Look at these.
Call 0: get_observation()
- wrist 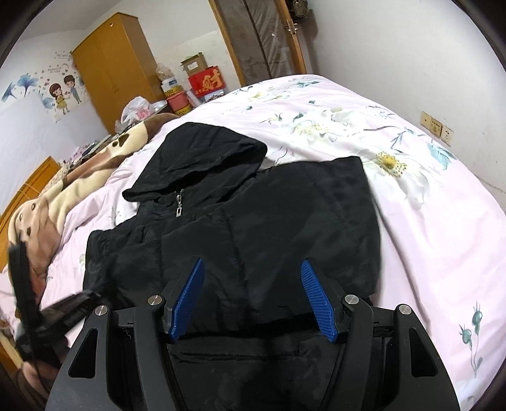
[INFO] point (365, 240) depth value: 6.4 inches
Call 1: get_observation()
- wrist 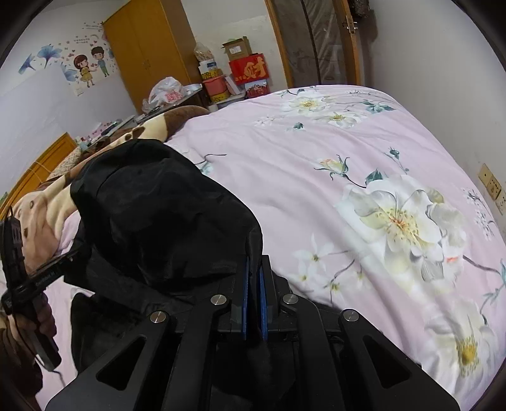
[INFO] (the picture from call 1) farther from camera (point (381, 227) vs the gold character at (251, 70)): The gold character at (251, 70)
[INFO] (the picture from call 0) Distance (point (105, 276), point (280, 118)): 20.4 inches
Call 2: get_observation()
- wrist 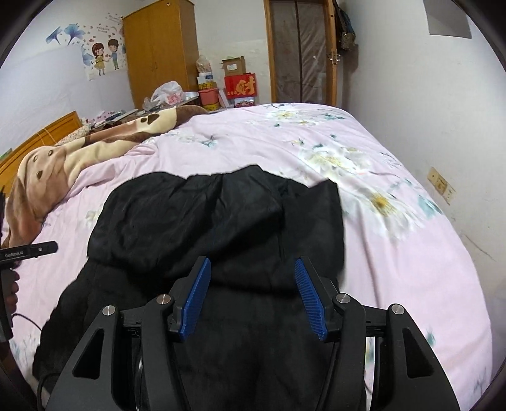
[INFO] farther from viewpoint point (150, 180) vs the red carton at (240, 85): The red carton at (240, 85)
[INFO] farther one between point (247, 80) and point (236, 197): Point (247, 80)
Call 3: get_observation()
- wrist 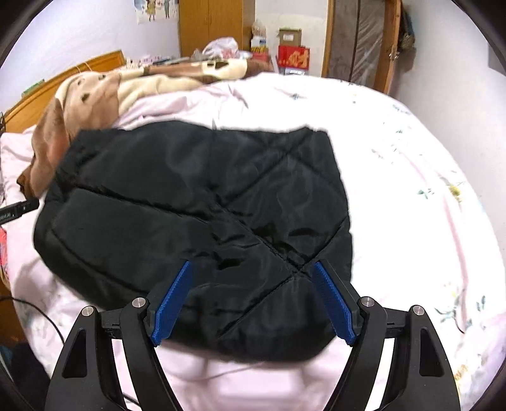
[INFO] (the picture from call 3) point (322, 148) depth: 8.7 inches
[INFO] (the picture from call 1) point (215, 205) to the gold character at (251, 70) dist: 88.8 inches
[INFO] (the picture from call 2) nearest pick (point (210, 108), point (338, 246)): Point (338, 246)
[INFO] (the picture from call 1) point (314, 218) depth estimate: 10.4 inches
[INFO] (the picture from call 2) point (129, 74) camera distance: 61.8 inches
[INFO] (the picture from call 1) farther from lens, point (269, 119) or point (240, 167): Point (269, 119)
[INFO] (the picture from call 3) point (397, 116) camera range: 20.0 inches
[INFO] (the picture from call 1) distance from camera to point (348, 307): 6.9 inches
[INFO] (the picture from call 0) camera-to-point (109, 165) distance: 27.5 inches
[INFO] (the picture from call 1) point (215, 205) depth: 5.2 inches
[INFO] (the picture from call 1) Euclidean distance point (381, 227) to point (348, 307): 4.4 inches
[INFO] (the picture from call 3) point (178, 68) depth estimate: 27.3 inches
